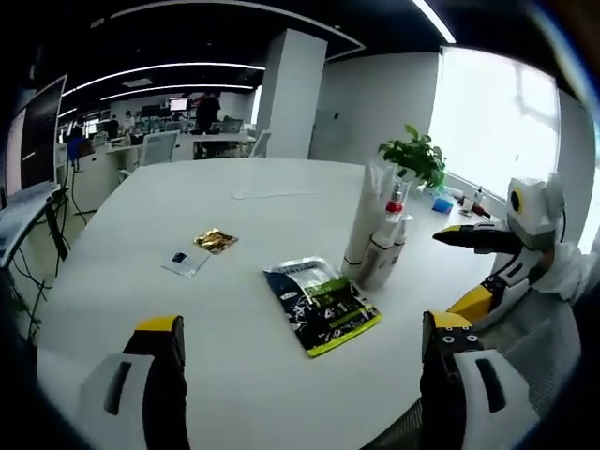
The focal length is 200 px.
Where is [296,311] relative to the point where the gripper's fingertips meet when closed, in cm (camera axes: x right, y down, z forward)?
(-0.7, 6.0, 11.2)

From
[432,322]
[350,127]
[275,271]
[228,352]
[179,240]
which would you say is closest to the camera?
[432,322]

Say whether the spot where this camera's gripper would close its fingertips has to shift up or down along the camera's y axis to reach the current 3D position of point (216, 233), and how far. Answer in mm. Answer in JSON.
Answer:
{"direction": "up", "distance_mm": 33}

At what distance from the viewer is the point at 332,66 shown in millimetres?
2924

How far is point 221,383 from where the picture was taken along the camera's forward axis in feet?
0.44

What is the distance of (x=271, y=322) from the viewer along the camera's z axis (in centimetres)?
21.8

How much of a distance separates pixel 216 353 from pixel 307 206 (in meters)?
0.44

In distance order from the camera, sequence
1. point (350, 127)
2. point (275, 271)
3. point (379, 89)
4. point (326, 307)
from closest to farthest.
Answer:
point (326, 307) < point (275, 271) < point (379, 89) < point (350, 127)

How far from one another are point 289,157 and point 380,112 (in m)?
1.58

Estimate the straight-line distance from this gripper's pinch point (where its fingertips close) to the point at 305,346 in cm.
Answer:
11.0

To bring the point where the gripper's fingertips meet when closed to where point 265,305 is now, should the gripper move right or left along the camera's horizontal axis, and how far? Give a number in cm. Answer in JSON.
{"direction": "left", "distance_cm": 4.7}

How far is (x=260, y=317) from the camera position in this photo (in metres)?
0.22

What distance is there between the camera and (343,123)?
3011mm

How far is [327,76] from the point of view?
306.6 cm

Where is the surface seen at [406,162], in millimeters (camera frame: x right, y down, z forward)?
(517, -315, 874)

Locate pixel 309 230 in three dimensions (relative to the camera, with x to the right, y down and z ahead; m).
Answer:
(0.012, 0.011, 0.432)

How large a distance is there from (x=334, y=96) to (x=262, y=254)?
3680 millimetres

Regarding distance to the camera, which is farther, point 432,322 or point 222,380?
point 222,380

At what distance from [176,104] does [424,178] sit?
500.9cm

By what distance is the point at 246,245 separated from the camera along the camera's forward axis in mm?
350

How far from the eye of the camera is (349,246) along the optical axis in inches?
11.45

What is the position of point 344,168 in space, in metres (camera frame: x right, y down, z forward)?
(0.249, -0.349, 1.175)

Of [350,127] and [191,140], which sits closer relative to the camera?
[191,140]

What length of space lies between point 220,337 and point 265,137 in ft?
6.56

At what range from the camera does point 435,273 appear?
0.35 m

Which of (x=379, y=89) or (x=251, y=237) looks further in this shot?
(x=379, y=89)

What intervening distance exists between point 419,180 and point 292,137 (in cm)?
239.8
